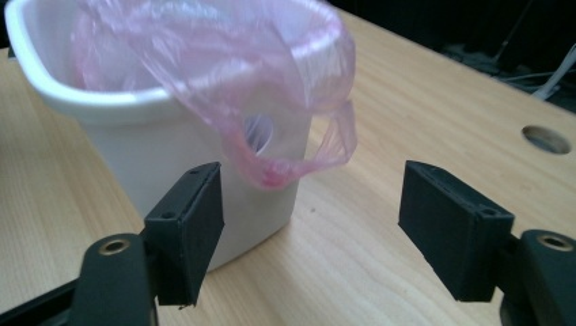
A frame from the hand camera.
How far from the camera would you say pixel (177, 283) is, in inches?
Depth: 2.6 in.

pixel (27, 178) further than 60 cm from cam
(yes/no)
No.

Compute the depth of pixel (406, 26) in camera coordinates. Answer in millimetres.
Roughly 1479 mm from the viewpoint.

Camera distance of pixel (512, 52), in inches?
The depth is 69.2 in.

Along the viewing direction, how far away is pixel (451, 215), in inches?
Maybe 2.9 in.

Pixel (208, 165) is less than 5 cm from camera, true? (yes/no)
No.

